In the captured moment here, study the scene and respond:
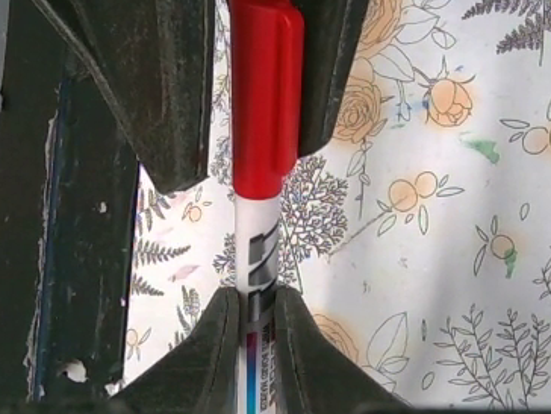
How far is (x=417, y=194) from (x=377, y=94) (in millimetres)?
44

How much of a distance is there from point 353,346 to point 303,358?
14.8 cm

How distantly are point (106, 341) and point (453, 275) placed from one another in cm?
18.5

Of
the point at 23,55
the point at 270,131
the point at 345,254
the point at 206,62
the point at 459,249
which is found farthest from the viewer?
the point at 23,55

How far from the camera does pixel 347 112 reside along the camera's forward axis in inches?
9.81

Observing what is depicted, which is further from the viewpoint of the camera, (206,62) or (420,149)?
(420,149)

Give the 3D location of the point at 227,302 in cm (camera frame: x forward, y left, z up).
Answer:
(13.1, 1.1, -2.1)

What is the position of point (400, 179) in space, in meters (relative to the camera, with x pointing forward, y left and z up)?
(0.235, -0.049, 0.011)

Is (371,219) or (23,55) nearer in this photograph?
(371,219)

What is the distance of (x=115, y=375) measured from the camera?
304 mm

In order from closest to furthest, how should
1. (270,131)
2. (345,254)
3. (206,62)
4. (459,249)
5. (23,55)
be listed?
(206,62)
(270,131)
(459,249)
(345,254)
(23,55)

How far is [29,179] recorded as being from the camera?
0.35 meters

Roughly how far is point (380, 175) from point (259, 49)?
139 mm

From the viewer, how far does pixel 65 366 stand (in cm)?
32.5

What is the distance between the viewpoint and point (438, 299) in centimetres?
22.4

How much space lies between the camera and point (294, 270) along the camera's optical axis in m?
0.26

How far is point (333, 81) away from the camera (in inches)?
4.49

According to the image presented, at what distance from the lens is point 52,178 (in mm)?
341

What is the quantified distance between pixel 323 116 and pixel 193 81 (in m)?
0.03

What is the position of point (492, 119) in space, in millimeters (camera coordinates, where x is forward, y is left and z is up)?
(219, -79, 32)

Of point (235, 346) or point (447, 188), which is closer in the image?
point (235, 346)

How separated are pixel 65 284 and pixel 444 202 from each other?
0.21 metres

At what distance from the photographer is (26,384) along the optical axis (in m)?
0.34
